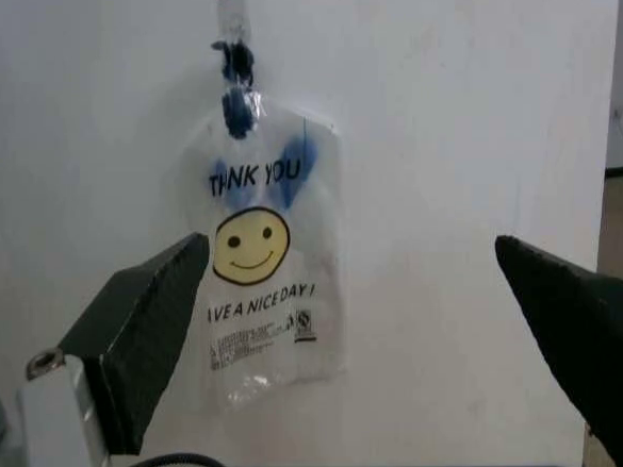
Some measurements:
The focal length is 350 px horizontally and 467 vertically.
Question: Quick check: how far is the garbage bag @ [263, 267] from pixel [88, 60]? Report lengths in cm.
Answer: 36.1 cm

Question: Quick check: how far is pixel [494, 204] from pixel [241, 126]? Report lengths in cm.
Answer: 39.3 cm

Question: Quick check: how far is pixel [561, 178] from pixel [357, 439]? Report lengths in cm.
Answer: 45.7 cm

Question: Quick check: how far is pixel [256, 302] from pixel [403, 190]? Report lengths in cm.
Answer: 27.6 cm

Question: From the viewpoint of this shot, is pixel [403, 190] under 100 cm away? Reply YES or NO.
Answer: YES

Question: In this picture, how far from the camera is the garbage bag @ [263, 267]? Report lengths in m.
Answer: 0.574 m

